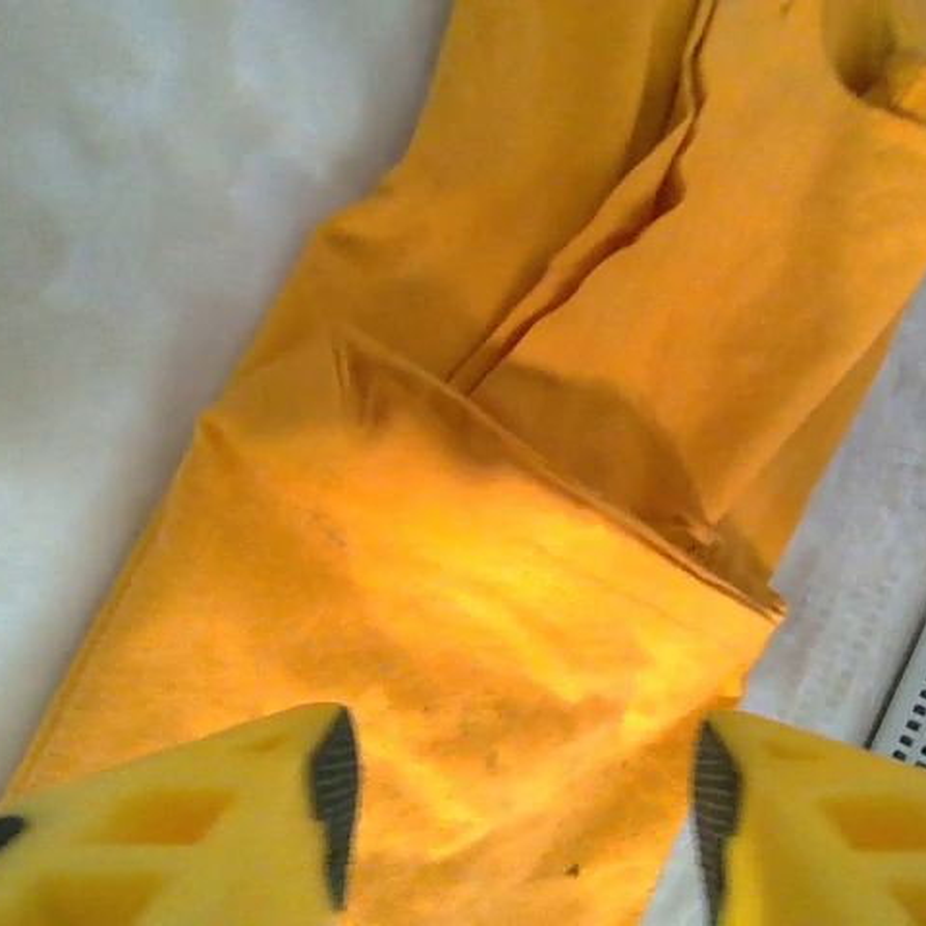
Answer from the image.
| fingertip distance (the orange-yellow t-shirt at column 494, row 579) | 7 centimetres |
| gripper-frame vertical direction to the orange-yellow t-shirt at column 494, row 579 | down |
